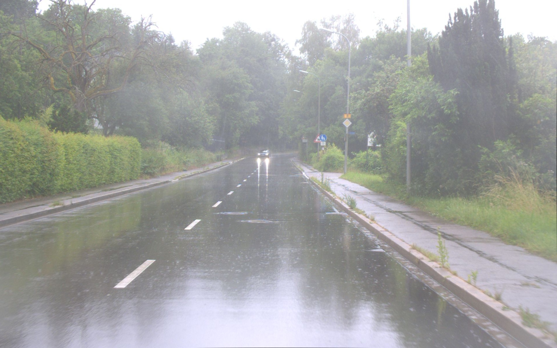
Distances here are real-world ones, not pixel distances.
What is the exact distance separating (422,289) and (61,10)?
1567 inches

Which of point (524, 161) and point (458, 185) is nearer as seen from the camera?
point (524, 161)

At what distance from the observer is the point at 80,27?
5888 cm

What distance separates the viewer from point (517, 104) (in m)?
25.7

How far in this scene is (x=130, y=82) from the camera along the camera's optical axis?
216ft

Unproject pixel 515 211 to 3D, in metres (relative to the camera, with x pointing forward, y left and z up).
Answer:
(19.47, -4.69, -0.79)

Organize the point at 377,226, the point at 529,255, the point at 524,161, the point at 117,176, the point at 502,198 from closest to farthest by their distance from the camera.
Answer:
1. the point at 529,255
2. the point at 377,226
3. the point at 502,198
4. the point at 524,161
5. the point at 117,176

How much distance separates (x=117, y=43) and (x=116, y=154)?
1979 centimetres

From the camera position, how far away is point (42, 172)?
29858mm

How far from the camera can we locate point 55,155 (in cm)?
3133

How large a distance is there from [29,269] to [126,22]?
120 ft

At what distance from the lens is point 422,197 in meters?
28.1

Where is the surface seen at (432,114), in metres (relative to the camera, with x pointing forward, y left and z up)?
(25.83, -4.06, 1.43)

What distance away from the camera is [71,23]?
57903 millimetres

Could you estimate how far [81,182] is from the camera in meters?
35.9

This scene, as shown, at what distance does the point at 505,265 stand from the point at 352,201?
17.2 meters

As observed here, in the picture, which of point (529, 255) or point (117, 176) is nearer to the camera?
point (529, 255)

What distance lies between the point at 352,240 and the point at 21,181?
112ft

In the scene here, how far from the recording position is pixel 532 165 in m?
24.5

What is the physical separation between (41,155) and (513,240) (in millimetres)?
17159

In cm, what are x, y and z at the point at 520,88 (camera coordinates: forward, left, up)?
(2589, -636, 214)

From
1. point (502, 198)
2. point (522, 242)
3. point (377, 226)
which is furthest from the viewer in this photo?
point (502, 198)
